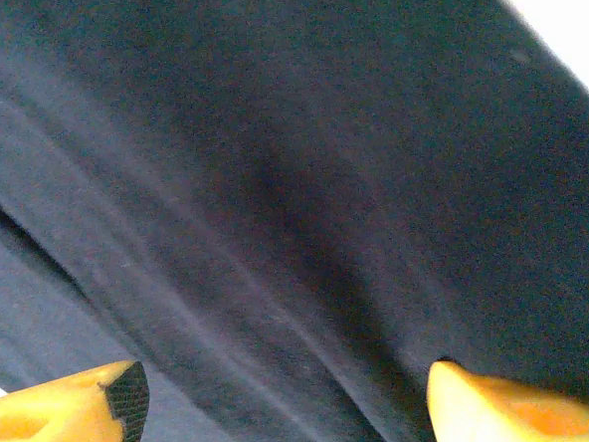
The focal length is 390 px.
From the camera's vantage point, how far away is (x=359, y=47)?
0.068m

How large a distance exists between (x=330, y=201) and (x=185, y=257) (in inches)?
1.78

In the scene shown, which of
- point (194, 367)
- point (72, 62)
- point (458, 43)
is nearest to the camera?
point (458, 43)

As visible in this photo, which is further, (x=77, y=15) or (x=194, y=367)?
(x=194, y=367)

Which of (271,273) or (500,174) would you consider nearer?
(500,174)

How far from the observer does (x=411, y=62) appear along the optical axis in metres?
0.066

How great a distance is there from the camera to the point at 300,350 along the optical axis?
114mm

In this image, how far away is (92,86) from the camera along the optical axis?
8.7cm

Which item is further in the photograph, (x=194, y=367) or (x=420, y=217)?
(x=194, y=367)

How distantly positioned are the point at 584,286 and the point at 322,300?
0.053 metres

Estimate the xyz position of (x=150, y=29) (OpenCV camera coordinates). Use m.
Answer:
(-0.029, -0.039, 0.079)

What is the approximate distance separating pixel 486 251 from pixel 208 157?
0.062 meters

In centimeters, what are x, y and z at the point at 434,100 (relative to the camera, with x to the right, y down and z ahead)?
(2.4, -2.1, 6.7)

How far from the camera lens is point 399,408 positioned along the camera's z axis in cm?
10.5

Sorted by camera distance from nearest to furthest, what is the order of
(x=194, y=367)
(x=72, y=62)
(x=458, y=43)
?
(x=458, y=43)
(x=72, y=62)
(x=194, y=367)

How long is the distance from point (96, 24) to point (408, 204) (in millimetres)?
75

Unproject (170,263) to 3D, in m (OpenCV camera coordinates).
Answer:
(-0.035, 0.012, 0.109)

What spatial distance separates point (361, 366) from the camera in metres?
0.102

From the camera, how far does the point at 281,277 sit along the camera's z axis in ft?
0.320

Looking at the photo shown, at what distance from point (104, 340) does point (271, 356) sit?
0.239 ft

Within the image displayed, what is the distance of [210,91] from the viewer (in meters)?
0.082

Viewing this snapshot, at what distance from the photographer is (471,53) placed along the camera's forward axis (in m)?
0.063

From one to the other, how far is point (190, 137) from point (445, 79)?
0.053m
